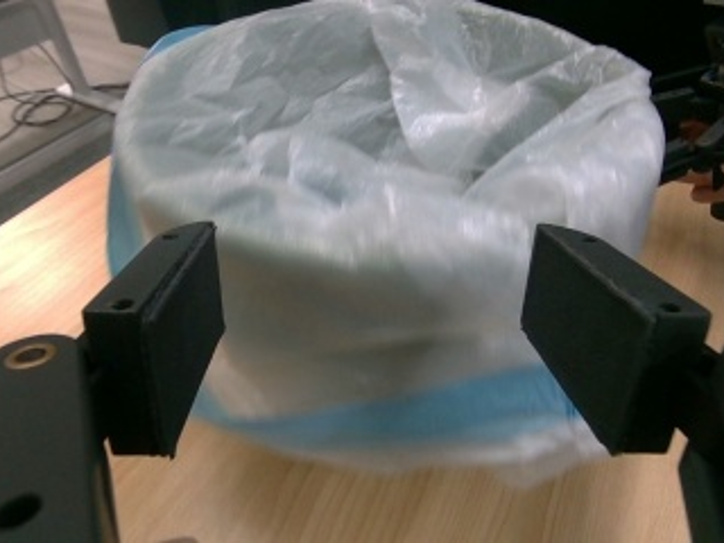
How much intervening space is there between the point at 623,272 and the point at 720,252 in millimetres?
416

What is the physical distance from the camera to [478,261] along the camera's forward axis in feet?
0.443

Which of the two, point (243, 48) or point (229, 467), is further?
point (229, 467)

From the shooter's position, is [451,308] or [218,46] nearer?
[451,308]

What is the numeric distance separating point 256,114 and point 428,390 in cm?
15.6

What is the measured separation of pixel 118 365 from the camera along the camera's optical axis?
0.072 m

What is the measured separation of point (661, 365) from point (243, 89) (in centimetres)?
21.9

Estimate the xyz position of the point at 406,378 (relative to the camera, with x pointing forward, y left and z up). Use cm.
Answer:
(16.7, -1.5, -3.6)

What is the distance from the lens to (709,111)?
337mm

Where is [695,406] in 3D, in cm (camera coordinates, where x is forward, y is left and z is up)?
(7.3, -4.9, -2.0)

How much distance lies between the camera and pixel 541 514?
0.275 meters

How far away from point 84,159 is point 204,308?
1826 millimetres

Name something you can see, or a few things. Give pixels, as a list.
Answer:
- clear plastic bag (376, 193)
- blue band (433, 412)

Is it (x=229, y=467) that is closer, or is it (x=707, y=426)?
(x=707, y=426)

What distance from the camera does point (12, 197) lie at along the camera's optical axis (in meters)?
1.483

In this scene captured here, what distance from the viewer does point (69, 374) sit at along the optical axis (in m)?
0.065

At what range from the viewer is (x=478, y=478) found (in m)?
0.288

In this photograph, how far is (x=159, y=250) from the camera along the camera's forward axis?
0.091 metres
